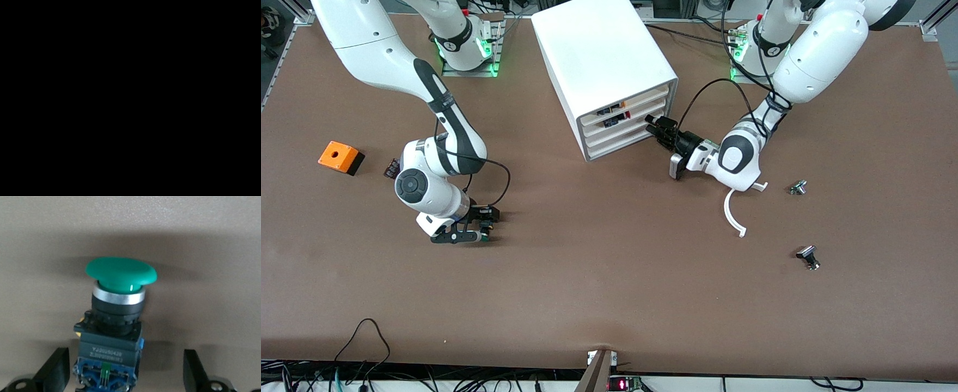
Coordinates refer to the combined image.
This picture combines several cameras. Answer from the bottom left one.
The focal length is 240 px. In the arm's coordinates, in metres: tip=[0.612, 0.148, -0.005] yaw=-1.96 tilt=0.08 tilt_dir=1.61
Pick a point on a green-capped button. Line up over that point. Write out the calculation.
Green-capped button: at (114, 326)
Going straight down, the gripper lands at: (128, 359)
Offset right in the picture ≈ -0.003 m
Offset up in the picture ≈ 0.033 m
Picture right, in the arm's axes = (cos(yaw), sin(yaw)) = (cos(-1.96), sin(-1.96)) = (-0.379, -0.925)
Picture up, in the arm's axes = (-sin(yaw), cos(yaw)) = (0.925, -0.379)
Move = offset right × picture right + offset up × picture up = -0.003 × (-0.379, -0.925) + 0.033 × (0.925, -0.379) = (0.032, -0.010) m
New position = tip + move = (0.612, 0.148) + (0.032, -0.010) = (0.644, 0.138) m
Distance to move = √(0.032² + (-0.010)²) = 0.034 m
Lined up to begin with (within 0.02 m)? 0.034 ≥ 0.02, so no
